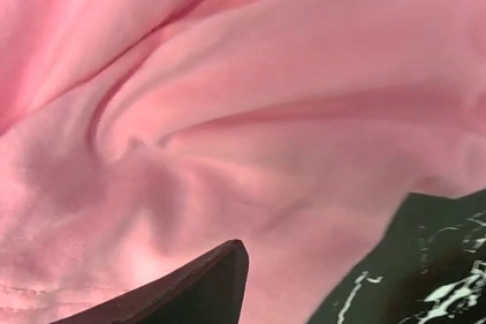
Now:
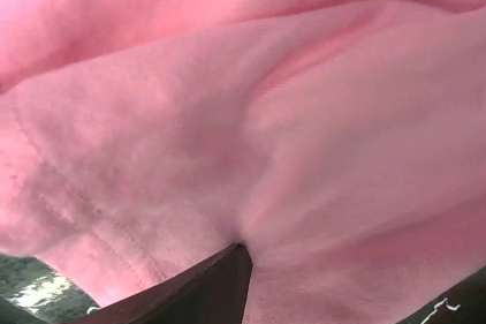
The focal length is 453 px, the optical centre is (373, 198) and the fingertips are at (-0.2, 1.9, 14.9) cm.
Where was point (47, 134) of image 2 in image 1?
out of view
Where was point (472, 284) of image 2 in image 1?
[388, 252]
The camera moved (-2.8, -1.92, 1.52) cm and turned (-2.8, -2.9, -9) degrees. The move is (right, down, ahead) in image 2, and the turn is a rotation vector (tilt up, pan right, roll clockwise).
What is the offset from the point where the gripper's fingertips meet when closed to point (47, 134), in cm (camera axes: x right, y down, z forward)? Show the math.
Match in image 1: out of view, so can't triangulate
Estimated depth ≈ 11.0 cm
Right of the camera = (x - centre x) × depth / focal length = (47 - 373) × 11.0 / 453 = -7.9 cm
Down from the camera = (y - centre y) × depth / focal length = (134 - 198) × 11.0 / 453 = -1.6 cm
From the fingertips = (right, down, depth) - fingertips = (-7.9, -1.6, 11.0) - (-0.2, 1.9, 14.9) = (-7.7, -3.5, -3.9) cm
Between the fingers? no
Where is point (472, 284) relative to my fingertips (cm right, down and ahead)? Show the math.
Match in image 1: (388, 252)
Lens distortion: small
Without the rotation = (388, 252) rotated by (2.8, 2.9, 9) degrees = (404, 233)
Parallax in x = 404 - 472 = -68 px
Pixels from centre = 404 - 373 = 31 px
Depth = (focal length × move right - pixels from centre × move ahead) / parallax = (453 × (-2.8) - 31 × 1.52) / (-68) = (-1268.4 - 47.12) / (-68) = -1315.52 / (-68) = 19.3 cm
Right of the camera = (x - centre x) × depth / focal length = (472 - 373) × 19.3 / 453 = 4.2 cm
Down from the camera = (y - centre y) × depth / focal length = (284 - 198) × 19.3 / 453 = 3.7 cm
From the fingertips = (right, down, depth) - fingertips = (4.2, 3.7, 19.3) - (-0.2, 1.9, 14.9) = (4.4, 1.8, 4.4) cm
Between the fingers? no
